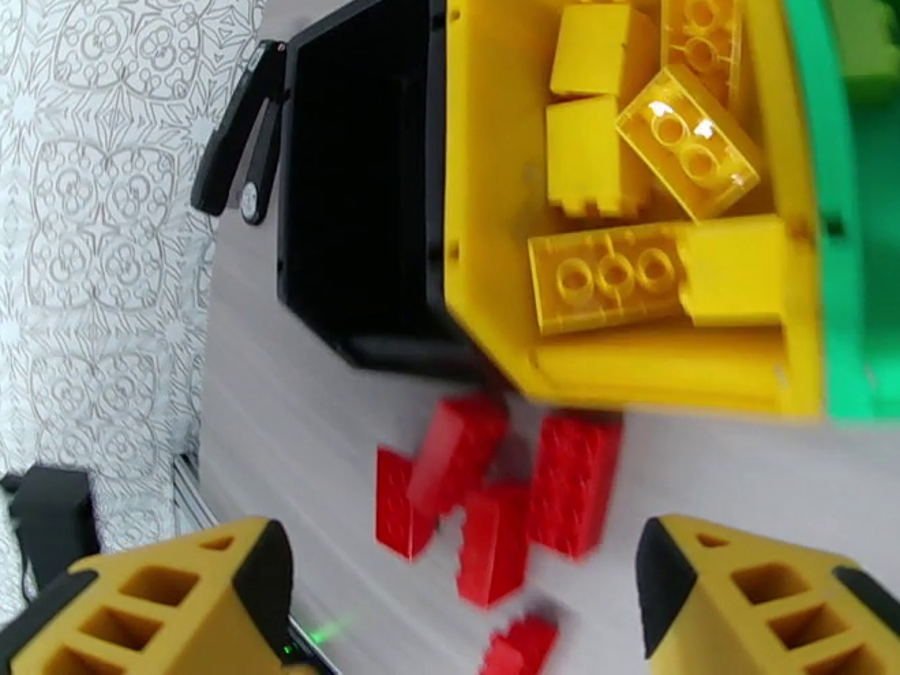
Give the depth of the green bin at (837, 296) relative to the camera. Say it as you would aloud.
eleven centimetres

Give the depth of the yellow bin at (491, 160) relative to the camera. Say it as you would aloud.
twenty centimetres

Give the depth of the black bin at (353, 214) relative to the camera. Say it as you would aloud.
thirty-one centimetres

right shift needed to reach the black bin at (353, 214)? (Y/N)
N

